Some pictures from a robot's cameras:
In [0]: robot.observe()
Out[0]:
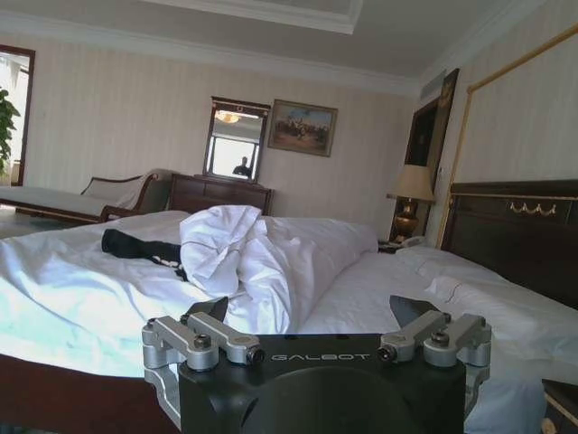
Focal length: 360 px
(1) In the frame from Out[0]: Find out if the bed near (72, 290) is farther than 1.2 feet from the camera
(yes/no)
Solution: yes
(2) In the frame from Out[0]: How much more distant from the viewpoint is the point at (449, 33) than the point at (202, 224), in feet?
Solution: 6.4 feet
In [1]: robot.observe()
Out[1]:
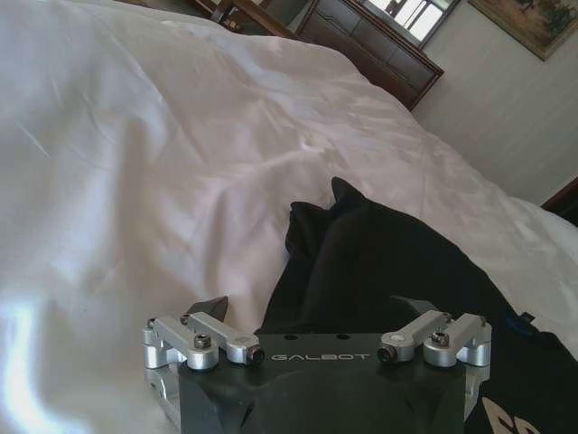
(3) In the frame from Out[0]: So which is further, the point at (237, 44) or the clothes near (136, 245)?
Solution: the point at (237, 44)
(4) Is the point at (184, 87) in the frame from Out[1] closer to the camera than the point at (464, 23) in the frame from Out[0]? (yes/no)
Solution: yes
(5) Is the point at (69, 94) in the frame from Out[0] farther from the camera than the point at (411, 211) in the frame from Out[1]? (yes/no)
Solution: yes
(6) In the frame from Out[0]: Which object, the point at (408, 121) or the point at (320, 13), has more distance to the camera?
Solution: the point at (408, 121)
